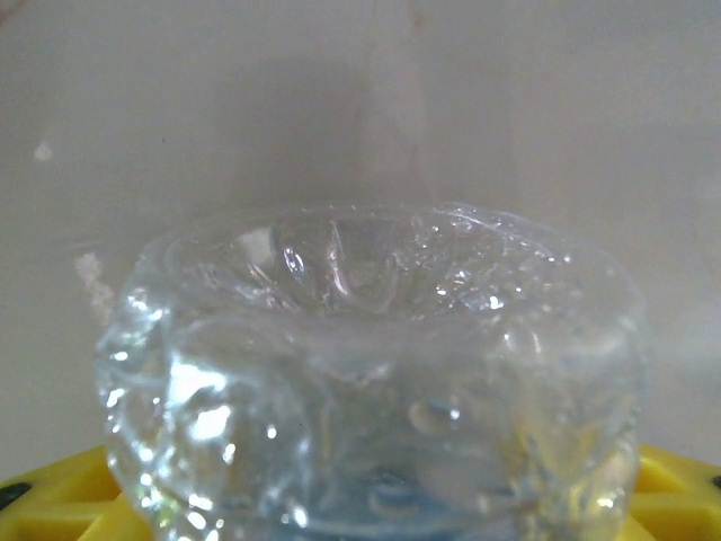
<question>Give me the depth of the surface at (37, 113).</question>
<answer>approx. 3.0 inches</answer>
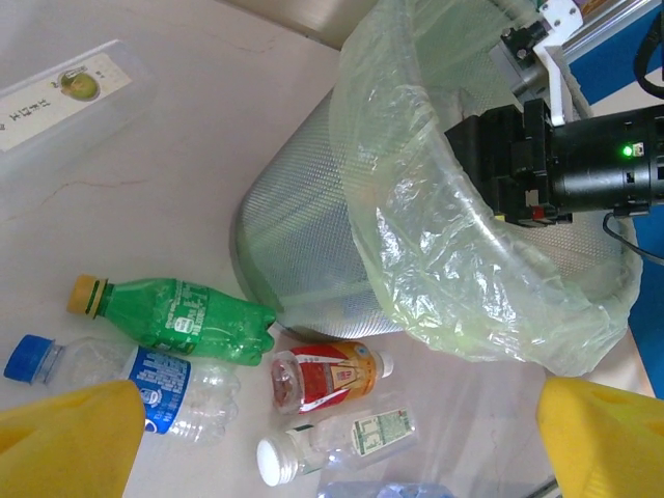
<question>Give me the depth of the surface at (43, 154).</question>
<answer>approx. 12.4 inches</answer>
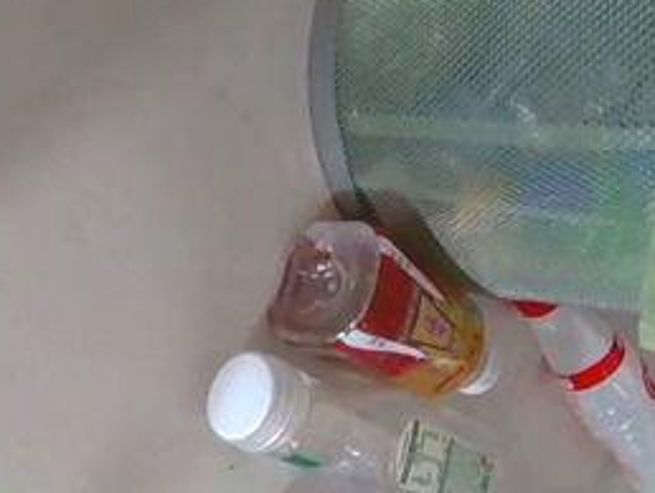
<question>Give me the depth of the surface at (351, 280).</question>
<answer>approx. 17.1 inches</answer>
